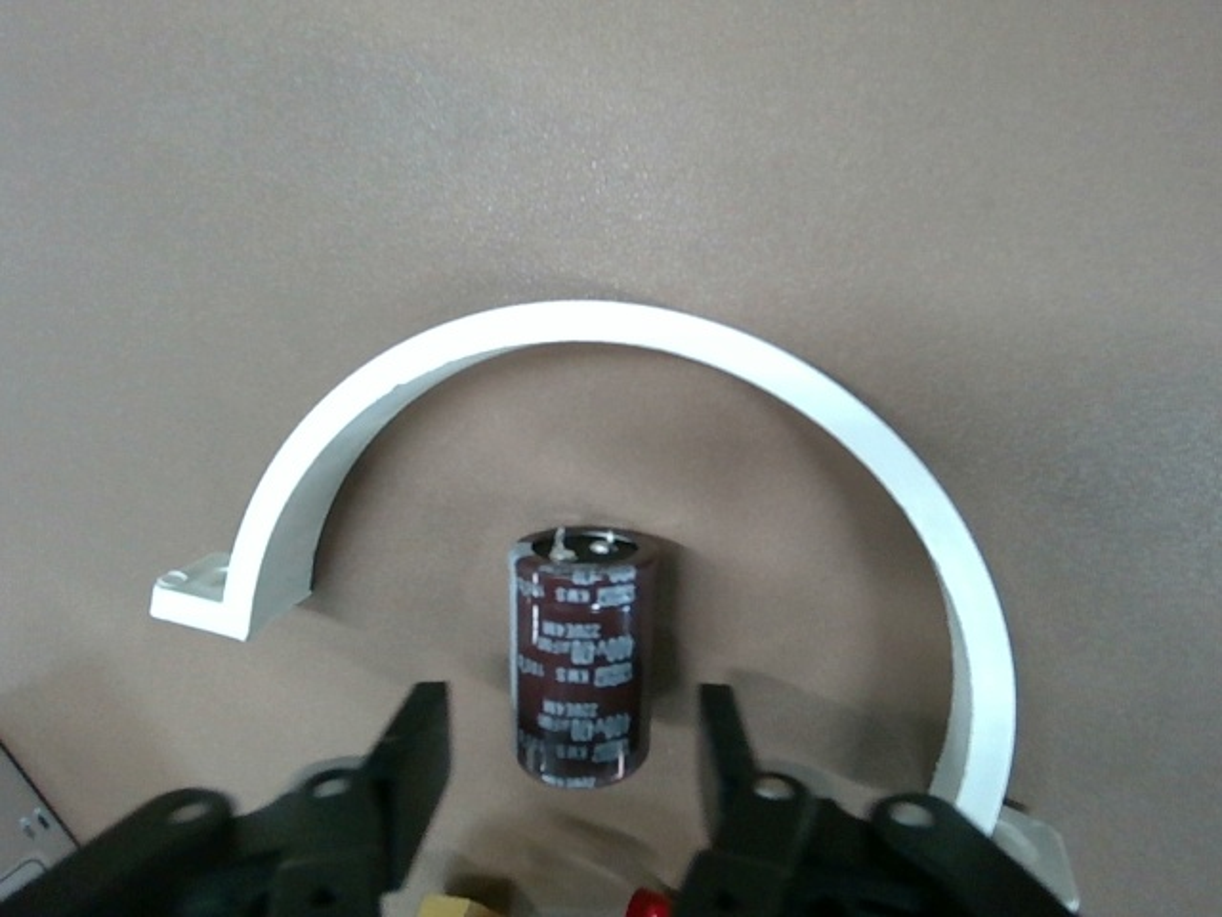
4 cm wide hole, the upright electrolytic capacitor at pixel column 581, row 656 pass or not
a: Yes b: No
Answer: a
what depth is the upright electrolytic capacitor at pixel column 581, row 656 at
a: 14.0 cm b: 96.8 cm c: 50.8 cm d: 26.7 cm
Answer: a
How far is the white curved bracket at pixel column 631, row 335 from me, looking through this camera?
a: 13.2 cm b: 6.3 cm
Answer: a
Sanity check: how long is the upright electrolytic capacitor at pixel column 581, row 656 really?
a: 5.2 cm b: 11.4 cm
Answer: a
